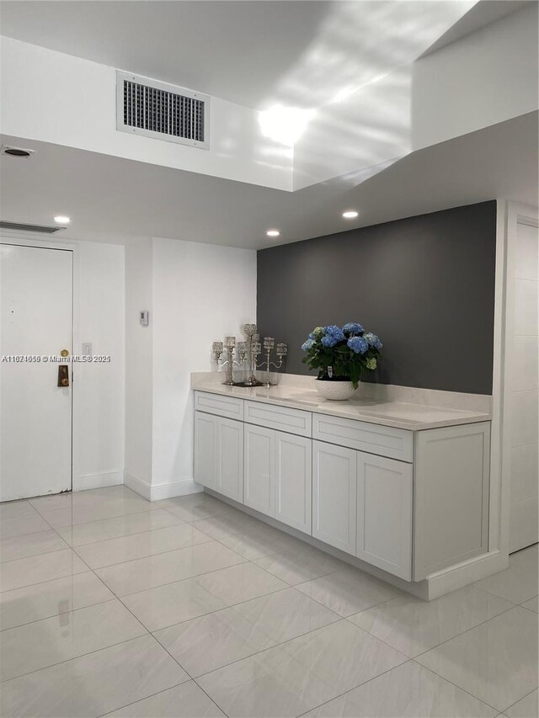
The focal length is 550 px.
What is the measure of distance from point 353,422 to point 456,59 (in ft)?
5.78

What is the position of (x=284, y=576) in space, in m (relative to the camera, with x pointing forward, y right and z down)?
(3.05, 0.08, 1.20)

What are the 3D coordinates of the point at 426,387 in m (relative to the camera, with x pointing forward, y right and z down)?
(3.39, 0.96, 0.18)

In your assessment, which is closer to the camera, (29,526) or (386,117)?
(386,117)

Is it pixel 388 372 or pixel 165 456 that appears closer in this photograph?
pixel 388 372

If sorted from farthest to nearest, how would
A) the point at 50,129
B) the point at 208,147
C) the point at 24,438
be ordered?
1. the point at 24,438
2. the point at 208,147
3. the point at 50,129

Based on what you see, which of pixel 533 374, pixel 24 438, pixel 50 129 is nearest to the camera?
pixel 50 129

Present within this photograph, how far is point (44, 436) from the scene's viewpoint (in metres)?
4.50

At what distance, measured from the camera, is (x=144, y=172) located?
2650 mm

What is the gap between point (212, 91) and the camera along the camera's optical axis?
2.59 metres

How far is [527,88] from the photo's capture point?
1.91m

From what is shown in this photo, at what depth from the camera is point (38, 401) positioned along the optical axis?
447 cm

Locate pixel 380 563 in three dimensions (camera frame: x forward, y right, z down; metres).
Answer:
(2.88, 0.58, 1.06)

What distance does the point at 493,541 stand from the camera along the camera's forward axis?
3107 mm

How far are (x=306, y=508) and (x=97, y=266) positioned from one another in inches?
109

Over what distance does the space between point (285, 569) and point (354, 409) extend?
3.24 ft

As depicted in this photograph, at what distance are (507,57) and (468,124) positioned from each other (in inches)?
9.6

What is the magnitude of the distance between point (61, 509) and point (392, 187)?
328 cm

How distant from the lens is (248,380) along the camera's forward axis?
15.7 ft

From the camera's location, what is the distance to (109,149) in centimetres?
241

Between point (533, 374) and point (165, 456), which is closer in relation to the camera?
point (533, 374)

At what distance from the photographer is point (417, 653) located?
7.59 ft

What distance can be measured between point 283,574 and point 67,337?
2.70m
